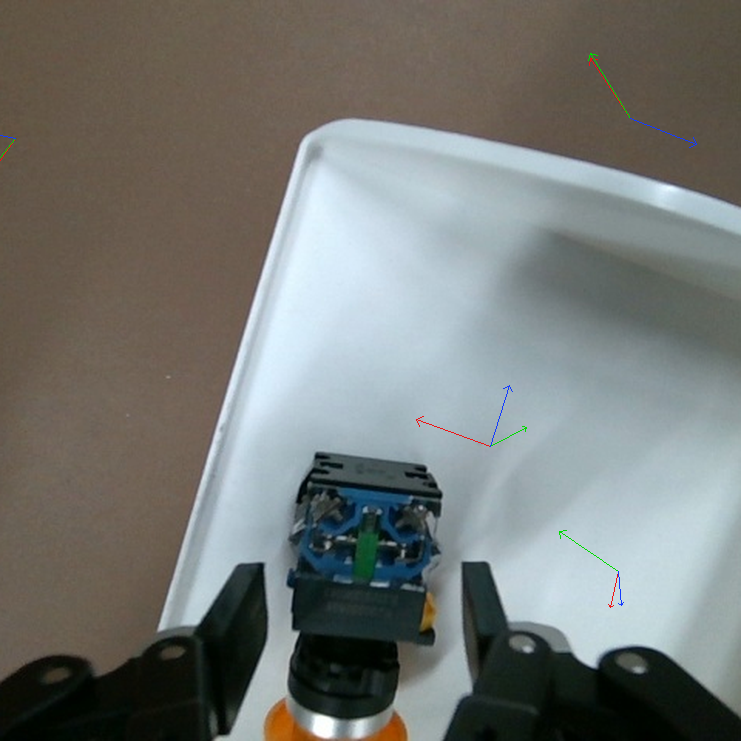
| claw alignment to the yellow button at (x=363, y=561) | Right by 0.1 inches, then up by 0.6 inches. |
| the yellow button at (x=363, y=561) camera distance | 5.8 inches. |
